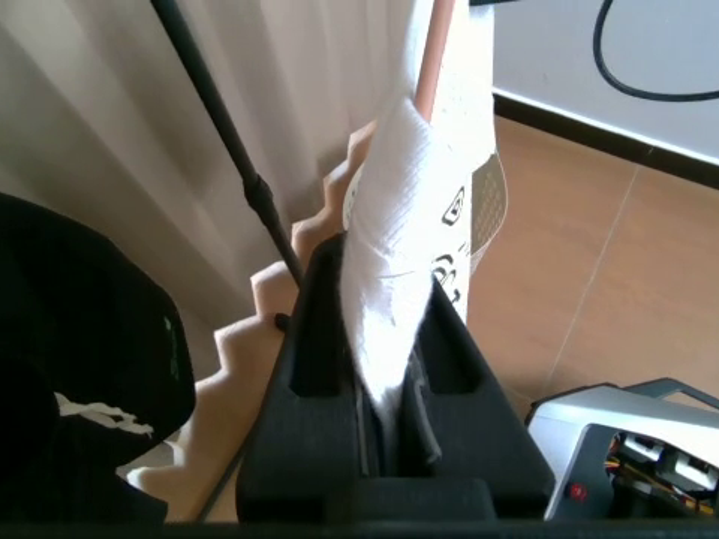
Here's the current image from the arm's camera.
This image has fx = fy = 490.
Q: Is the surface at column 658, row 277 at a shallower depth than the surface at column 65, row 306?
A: No.
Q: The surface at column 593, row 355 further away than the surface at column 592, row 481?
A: Yes.
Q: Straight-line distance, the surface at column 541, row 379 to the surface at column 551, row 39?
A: 2.9 ft.
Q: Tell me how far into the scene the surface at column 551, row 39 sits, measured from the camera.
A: 4.3 ft.
